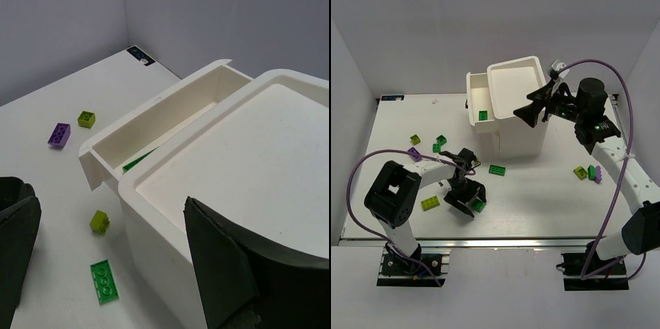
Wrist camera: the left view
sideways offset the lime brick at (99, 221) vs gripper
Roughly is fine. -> 37 millimeters to the left
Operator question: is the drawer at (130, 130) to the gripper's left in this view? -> no
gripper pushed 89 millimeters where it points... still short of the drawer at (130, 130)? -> yes
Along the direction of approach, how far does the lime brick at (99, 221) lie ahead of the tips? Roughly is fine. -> approximately 164 millimeters
